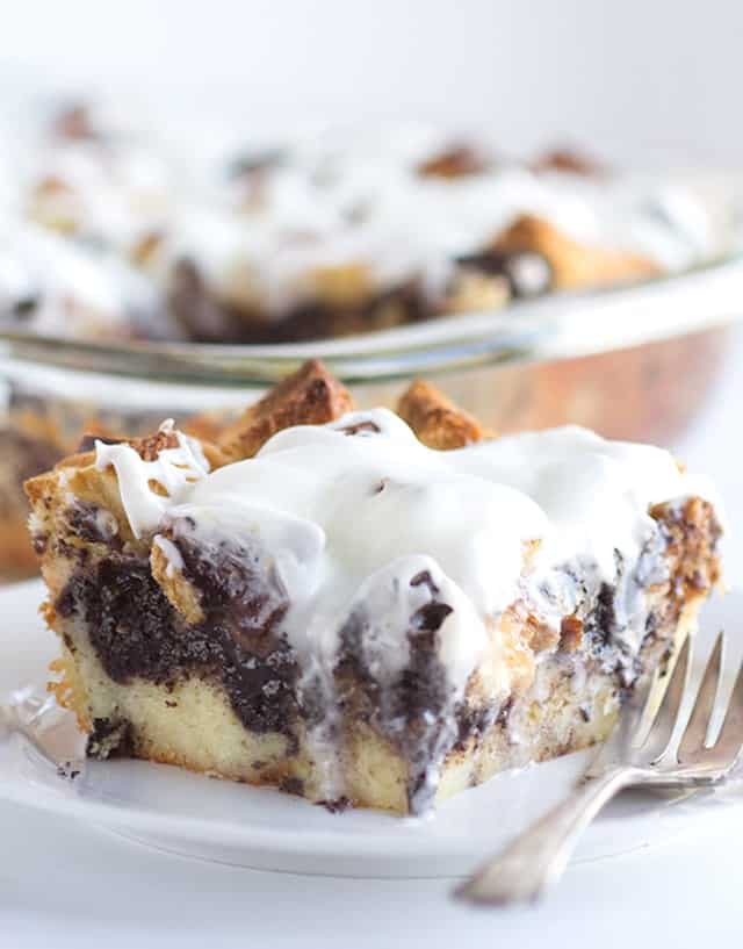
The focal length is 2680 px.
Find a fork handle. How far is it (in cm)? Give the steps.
Location: (545, 846)
Edge pixels: (475, 901), (635, 769)
Apparent size = sqrt((635 - 475)**2 + (901 - 769)**2) = 207 px
Real size ~ 2.6 cm
Distance from the camera = focal length * real size / apparent size = 2680 * 2.6 / 207 = 33.7 cm
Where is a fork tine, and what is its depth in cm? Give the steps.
Location: (702, 705)
Edge pixels: (686, 762), (723, 633)
Apparent size = sqrt((723 - 686)**2 + (762 - 633)**2) = 134 px
Real size ~ 2.0 cm
Distance from the camera = focal length * real size / apparent size = 2680 * 2.0 / 134 = 40.0 cm
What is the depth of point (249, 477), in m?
0.395
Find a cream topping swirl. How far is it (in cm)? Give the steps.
Location: (412, 525)
Edge pixels: (129, 516), (709, 497)
Apparent size = sqrt((709 - 129)**2 + (516 - 497)**2) = 580 px
Real size ~ 8.4 cm
Distance from the camera = focal length * real size / apparent size = 2680 * 8.4 / 580 = 38.8 cm
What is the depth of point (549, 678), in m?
0.399
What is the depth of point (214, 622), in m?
0.387
